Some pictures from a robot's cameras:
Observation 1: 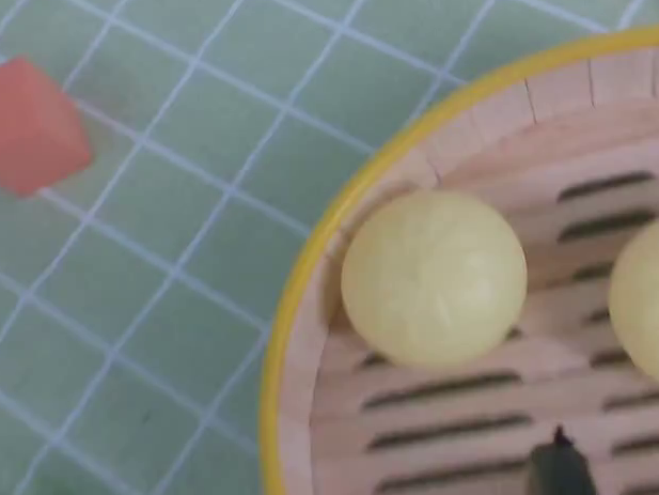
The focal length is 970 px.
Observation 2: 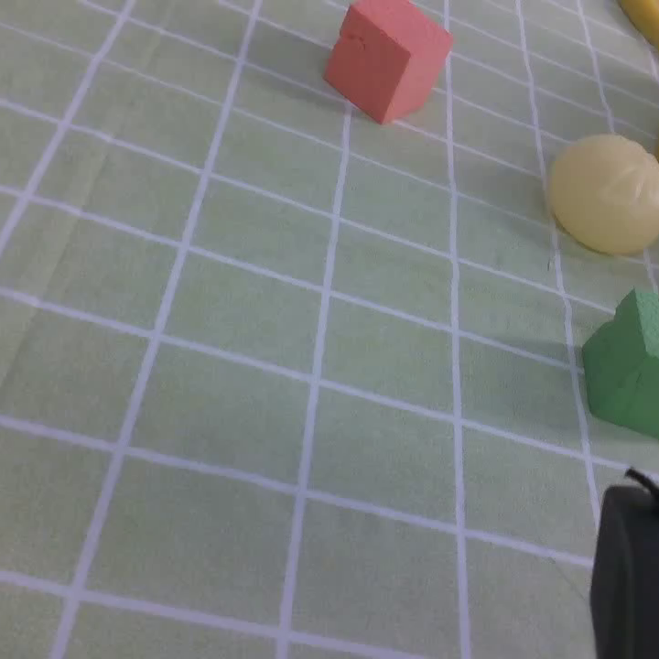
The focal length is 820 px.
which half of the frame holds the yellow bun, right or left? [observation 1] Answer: Right
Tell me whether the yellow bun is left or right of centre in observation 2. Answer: Right
